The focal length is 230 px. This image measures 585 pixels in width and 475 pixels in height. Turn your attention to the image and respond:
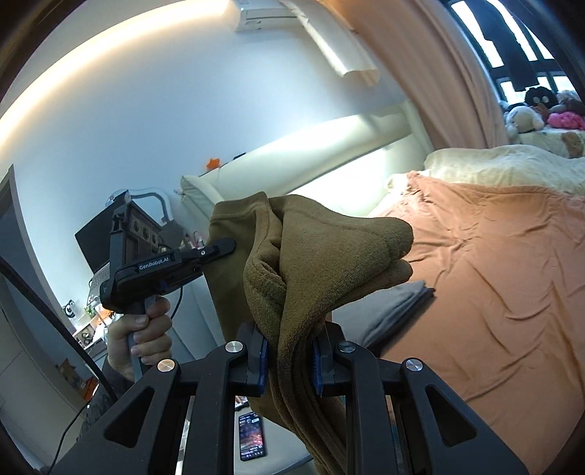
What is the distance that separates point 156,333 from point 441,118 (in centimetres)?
172.9

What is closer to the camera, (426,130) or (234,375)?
(234,375)

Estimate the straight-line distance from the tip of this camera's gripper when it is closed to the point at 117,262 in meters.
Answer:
0.190

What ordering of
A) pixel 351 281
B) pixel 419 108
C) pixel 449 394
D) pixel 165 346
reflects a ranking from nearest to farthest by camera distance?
1. pixel 449 394
2. pixel 351 281
3. pixel 165 346
4. pixel 419 108

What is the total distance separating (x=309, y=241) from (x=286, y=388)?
2.46 inches

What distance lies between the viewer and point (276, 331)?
0.087 m

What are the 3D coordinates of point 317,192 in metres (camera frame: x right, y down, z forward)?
(0.106, -0.247, 1.003)

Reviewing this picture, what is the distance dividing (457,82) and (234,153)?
1.404m

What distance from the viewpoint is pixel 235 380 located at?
64 mm

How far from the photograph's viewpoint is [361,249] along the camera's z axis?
0.085 metres

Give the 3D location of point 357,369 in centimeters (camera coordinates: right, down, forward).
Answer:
(2.0, 3.8, 6.4)

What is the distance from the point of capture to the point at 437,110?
1.118 m

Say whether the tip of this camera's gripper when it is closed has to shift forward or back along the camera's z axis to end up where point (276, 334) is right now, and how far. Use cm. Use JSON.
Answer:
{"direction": "back", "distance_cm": 4.2}

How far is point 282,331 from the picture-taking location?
0.083m

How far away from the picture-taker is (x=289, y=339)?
0.078 meters

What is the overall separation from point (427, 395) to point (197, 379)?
74 mm

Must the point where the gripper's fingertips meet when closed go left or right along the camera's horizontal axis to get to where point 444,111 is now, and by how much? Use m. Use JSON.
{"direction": "right", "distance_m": 0.985}

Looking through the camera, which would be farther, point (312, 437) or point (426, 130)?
point (426, 130)

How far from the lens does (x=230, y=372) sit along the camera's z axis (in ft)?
0.218

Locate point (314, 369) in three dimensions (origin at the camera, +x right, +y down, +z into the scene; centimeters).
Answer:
(0.8, 4.3, 7.5)

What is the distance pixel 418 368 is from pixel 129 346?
0.796ft

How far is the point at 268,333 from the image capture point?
87mm

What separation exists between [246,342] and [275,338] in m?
0.012

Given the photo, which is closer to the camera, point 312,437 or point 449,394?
point 449,394

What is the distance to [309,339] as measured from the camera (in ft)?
0.273

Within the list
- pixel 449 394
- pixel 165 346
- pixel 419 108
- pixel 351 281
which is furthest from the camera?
pixel 419 108

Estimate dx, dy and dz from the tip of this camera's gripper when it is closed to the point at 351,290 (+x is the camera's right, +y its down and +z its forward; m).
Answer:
(0.020, -0.021, -0.049)
